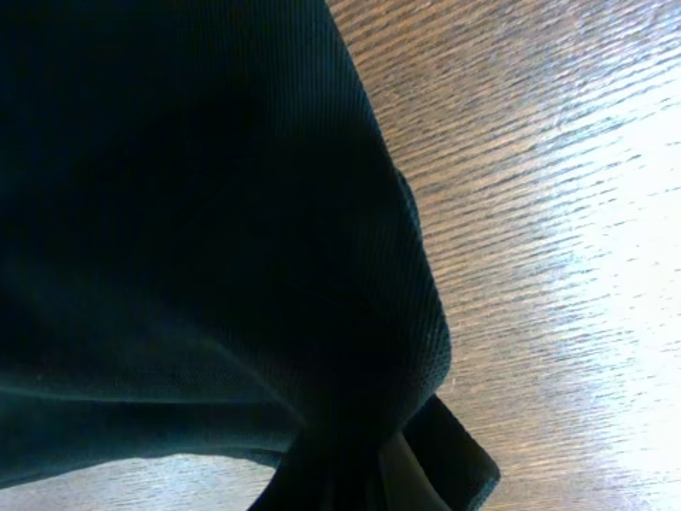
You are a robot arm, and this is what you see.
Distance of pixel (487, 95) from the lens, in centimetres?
Looks like 9.1cm.
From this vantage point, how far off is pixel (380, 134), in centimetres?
Roughly 9.8cm from the viewpoint.
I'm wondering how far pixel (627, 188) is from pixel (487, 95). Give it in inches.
Around 1.5in.
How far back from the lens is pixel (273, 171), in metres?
Roughly 0.104m.
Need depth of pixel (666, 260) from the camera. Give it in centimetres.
Approximately 10.4cm.
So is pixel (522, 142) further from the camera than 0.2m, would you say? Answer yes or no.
No.
